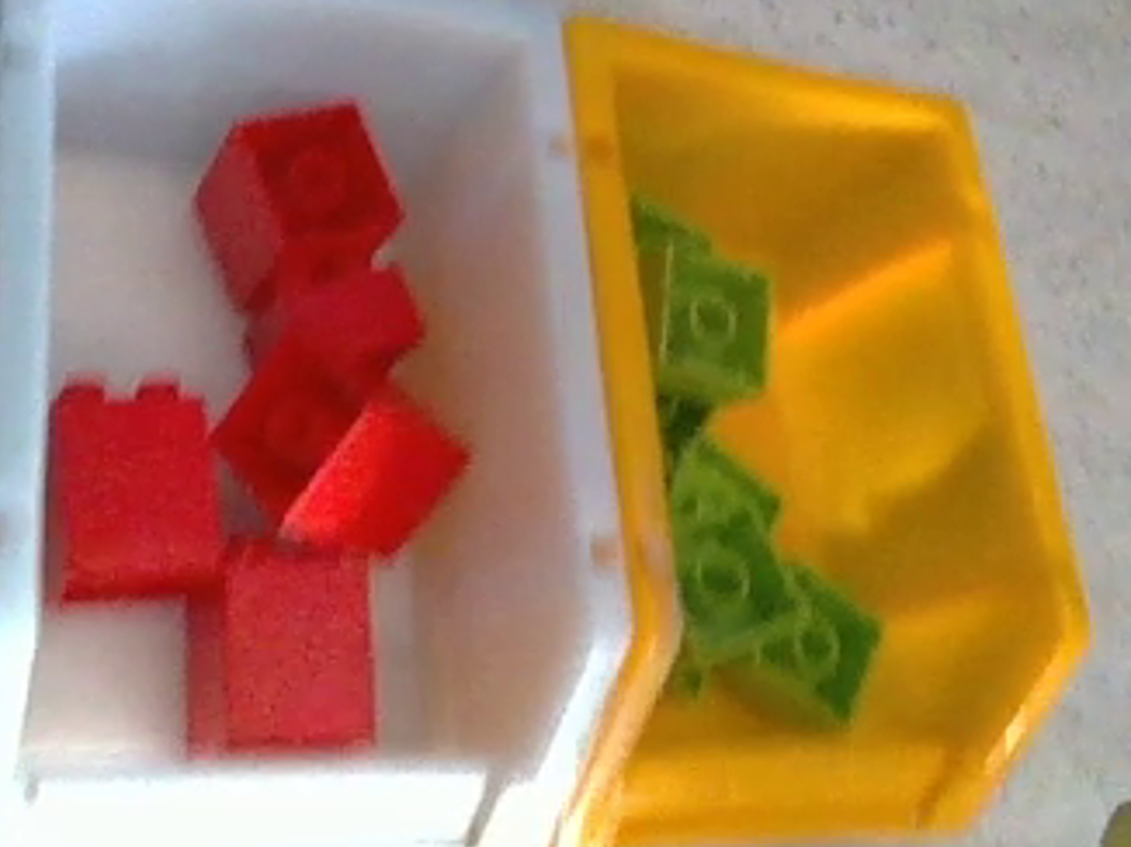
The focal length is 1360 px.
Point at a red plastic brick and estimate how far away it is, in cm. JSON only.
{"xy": [300, 206], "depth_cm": 30.2}
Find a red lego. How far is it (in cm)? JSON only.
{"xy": [130, 459], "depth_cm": 27.3}
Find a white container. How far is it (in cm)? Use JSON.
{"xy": [143, 39], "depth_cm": 28.5}
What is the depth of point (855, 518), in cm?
36.1
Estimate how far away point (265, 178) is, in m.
0.301
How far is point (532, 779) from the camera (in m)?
0.266
